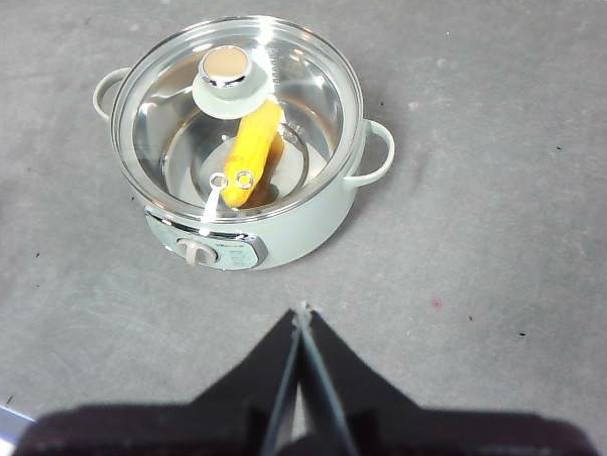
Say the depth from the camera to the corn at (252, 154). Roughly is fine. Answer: 19 inches
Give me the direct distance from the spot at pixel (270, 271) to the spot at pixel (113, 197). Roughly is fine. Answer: 9 inches
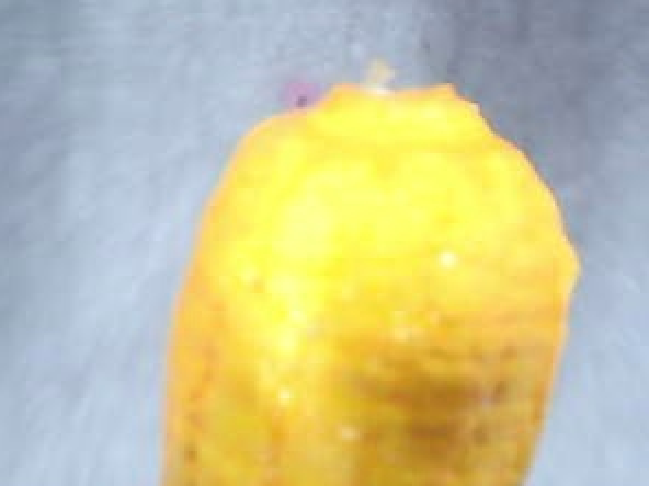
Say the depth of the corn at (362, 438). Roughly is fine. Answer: 4 inches
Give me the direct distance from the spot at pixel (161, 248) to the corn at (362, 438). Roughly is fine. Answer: 6 inches
